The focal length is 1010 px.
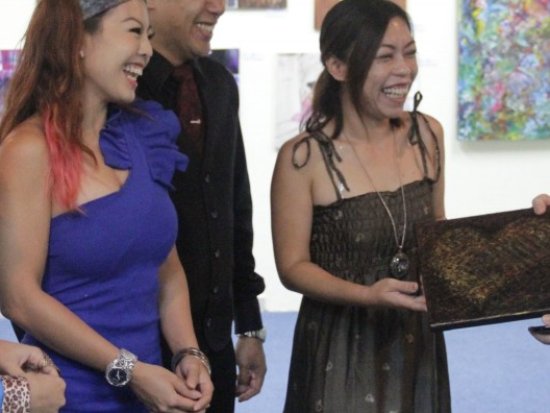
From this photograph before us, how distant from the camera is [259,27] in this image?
6.87 metres

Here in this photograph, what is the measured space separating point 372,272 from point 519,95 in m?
4.78

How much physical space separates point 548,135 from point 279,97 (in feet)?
6.18

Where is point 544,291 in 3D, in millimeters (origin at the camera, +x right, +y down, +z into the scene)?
(605, 190, 2295)

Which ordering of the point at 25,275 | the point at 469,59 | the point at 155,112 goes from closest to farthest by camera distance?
the point at 25,275
the point at 155,112
the point at 469,59

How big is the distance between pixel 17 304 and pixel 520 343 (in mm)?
4945

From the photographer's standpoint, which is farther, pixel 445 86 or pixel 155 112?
pixel 445 86

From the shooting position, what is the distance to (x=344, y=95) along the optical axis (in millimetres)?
2597

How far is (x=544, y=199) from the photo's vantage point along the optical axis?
7.91ft

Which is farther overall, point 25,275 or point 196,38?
point 196,38

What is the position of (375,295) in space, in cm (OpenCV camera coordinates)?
(23, 20, 232)

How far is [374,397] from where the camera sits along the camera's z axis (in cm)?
249

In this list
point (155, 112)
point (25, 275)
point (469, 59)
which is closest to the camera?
point (25, 275)

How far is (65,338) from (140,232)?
0.26 metres

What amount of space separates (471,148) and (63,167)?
540cm

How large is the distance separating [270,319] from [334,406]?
14.7 feet

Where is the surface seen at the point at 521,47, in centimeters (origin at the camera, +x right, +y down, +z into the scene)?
(169, -109, 695)

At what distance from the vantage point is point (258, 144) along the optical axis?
7.00m

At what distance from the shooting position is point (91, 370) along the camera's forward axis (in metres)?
2.02

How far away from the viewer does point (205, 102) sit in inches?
101

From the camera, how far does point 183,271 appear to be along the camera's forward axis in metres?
2.36

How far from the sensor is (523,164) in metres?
7.09

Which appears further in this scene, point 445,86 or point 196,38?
point 445,86
